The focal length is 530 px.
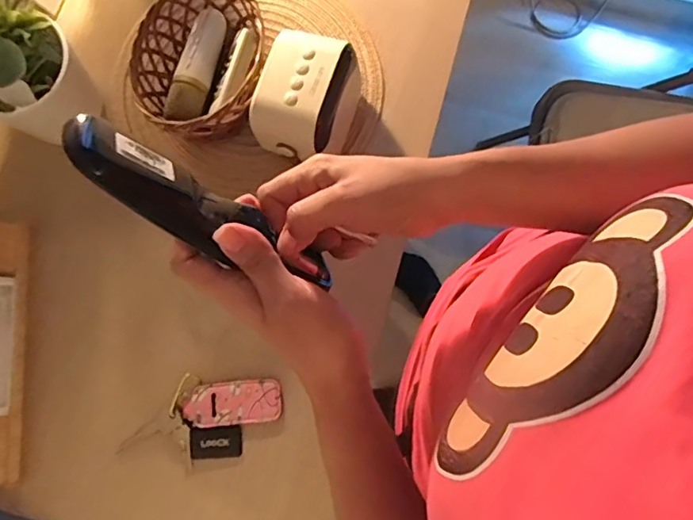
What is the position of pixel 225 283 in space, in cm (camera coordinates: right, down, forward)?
(-6.7, 1.3, 29.6)

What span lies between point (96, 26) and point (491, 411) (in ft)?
1.930

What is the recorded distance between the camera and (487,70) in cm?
130.8

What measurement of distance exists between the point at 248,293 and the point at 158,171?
0.081 meters

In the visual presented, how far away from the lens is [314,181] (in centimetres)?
32.1

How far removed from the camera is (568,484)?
0.641ft

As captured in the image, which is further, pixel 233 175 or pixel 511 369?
pixel 233 175

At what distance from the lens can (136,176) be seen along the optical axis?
0.820 feet

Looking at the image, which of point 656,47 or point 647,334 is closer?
point 647,334

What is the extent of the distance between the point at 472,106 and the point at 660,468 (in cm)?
122.5

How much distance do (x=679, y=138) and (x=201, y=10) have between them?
1.490ft

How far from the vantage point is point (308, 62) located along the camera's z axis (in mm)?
484

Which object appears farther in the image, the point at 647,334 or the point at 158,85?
the point at 158,85

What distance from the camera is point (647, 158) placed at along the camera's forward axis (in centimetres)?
32.0

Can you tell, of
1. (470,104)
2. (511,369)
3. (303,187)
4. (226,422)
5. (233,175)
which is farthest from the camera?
(470,104)

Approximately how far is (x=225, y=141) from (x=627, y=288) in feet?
1.438

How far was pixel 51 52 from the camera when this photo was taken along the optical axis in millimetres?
518

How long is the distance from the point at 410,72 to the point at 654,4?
0.990m

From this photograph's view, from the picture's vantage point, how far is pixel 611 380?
0.207m

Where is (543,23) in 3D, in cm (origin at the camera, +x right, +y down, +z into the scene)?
(48.5, -58.3, 130.7)

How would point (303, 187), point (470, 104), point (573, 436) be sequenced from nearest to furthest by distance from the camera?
1. point (573, 436)
2. point (303, 187)
3. point (470, 104)

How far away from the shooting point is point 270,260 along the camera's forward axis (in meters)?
0.288

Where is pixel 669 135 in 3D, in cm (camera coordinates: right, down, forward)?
(19.6, -7.6, 32.3)
